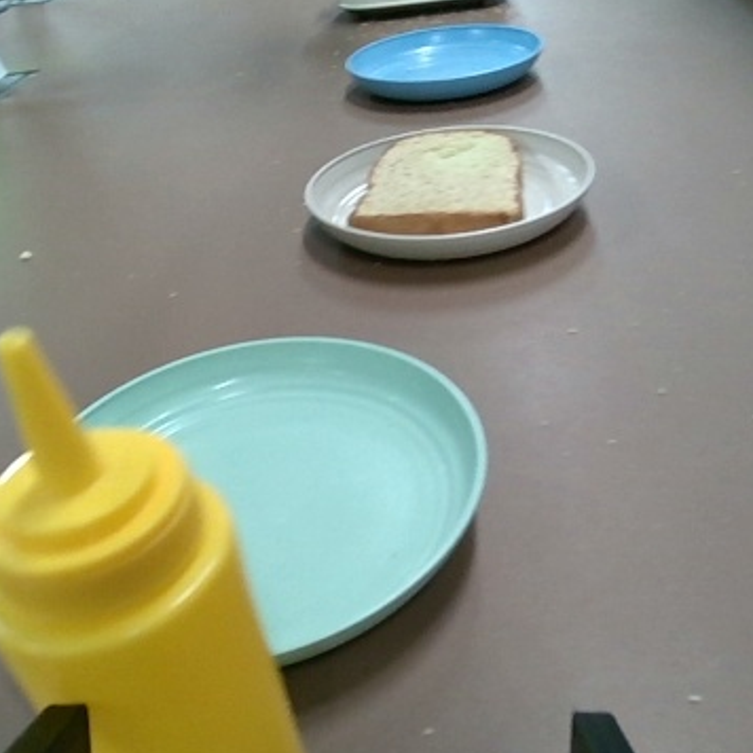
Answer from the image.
[request] Splitting the image down the middle and listing items per half, on which half's list, left or right, does the yellow squeeze bottle near [147, 660] appear?
[reply] left
[request] Suppose the robot wants the yellow squeeze bottle near [147, 660] to leave its view as fast as possible. Should it rotate the camera left or right?
[reply] right
